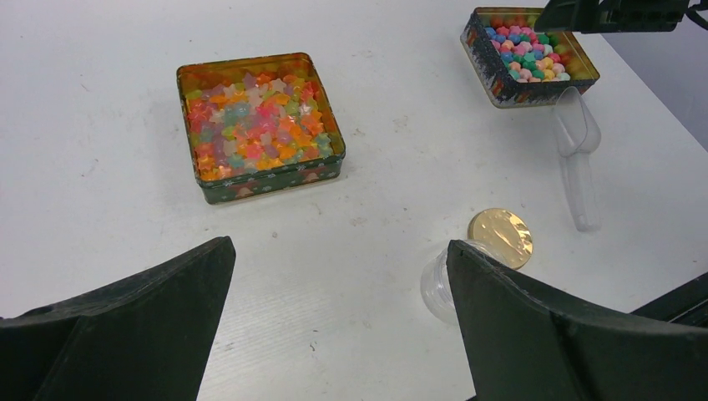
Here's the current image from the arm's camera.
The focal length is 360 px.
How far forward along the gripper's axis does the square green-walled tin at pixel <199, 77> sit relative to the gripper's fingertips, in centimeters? 33.0 cm.
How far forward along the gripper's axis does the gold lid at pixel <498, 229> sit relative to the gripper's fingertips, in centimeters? 18.9 cm.
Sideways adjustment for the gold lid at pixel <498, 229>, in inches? Right: 7.5 in.
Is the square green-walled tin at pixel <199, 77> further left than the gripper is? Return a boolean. True
